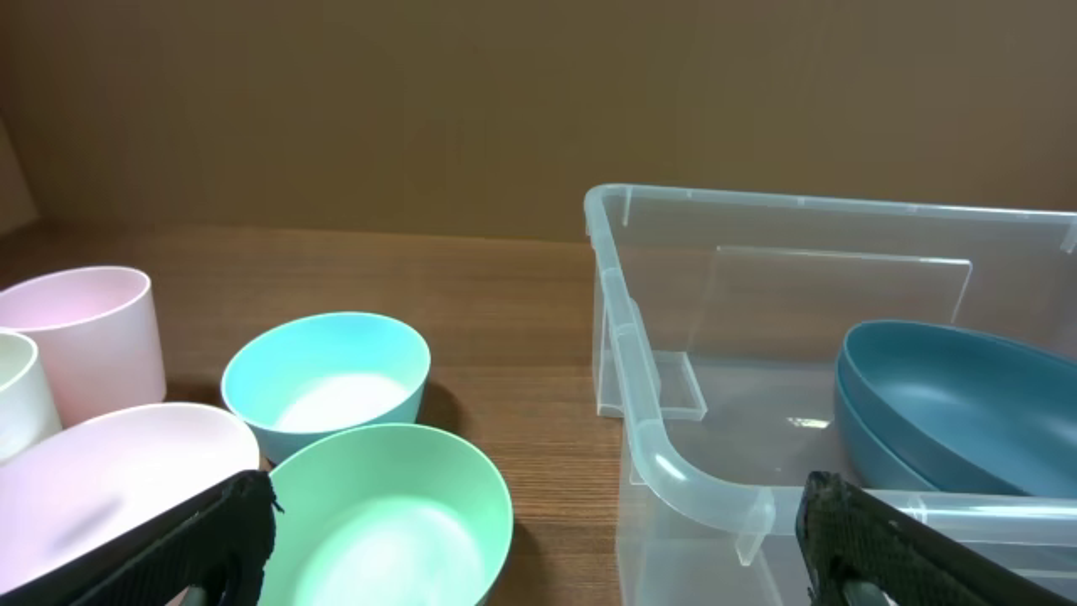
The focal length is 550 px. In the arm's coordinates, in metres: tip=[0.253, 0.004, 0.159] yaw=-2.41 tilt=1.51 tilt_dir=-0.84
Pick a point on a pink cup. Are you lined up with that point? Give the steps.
Pink cup: at (84, 303)
Spot straight below the gripper: below the image
Error right in the image ≈ -0.279 m
Error up in the image ≈ 0.229 m
Image right, in the arm's axes = (cos(yaw), sin(yaw)) = (cos(-2.41), sin(-2.41)) = (-0.744, -0.668)
Image up, in the arm's axes = (-sin(yaw), cos(yaw)) = (0.668, -0.744)
Move = error right × image right + error up × image up = -0.279 × (-0.744, -0.668) + 0.229 × (0.668, -0.744) = (0.361, 0.016) m
Goal = tip + move = (0.253, 0.004) + (0.361, 0.016) = (0.614, 0.020) m
Length of the move = √(0.361² + 0.016²) = 0.361 m
Lined up (within 0.02 m)? 0.361 ≥ 0.02, so no
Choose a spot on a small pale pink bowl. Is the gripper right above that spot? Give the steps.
Small pale pink bowl: at (128, 463)
Spot straight below the gripper: below the image
Error right in the image ≈ -0.208 m
Error up in the image ≈ 0.141 m
Image right, in the arm's axes = (cos(yaw), sin(yaw)) = (cos(-2.41), sin(-2.41)) = (-0.744, -0.668)
Image up, in the arm's axes = (-sin(yaw), cos(yaw)) = (0.668, -0.744)
Move = error right × image right + error up × image up = -0.208 × (-0.744, -0.668) + 0.141 × (0.668, -0.744) = (0.249, 0.034) m
Goal = tip + move = (0.253, 0.004) + (0.249, 0.034) = (0.502, 0.038) m
Length of the move = √(0.249² + 0.034²) = 0.251 m
Lined up (within 0.02 m)? 0.251 ≥ 0.02, so no
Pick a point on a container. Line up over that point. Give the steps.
Container: at (742, 276)
Spot straight below the gripper: below the image
Error right in the image ≈ 0.154 m
Error up in the image ≈ 0.288 m
Image right, in the arm's axes = (cos(yaw), sin(yaw)) = (cos(-2.41), sin(-2.41)) = (-0.744, -0.668)
Image up, in the arm's axes = (-sin(yaw), cos(yaw)) = (0.668, -0.744)
Move = error right × image right + error up × image up = 0.154 × (-0.744, -0.668) + 0.288 × (0.668, -0.744) = (0.078, -0.317) m
Goal = tip + move = (0.253, 0.004) + (0.078, -0.317) = (0.331, -0.313) m
Length of the move = √(0.078² + (-0.317)²) = 0.326 m
Lined up to begin with (within 0.02 m)? 0.326 ≥ 0.02, so no
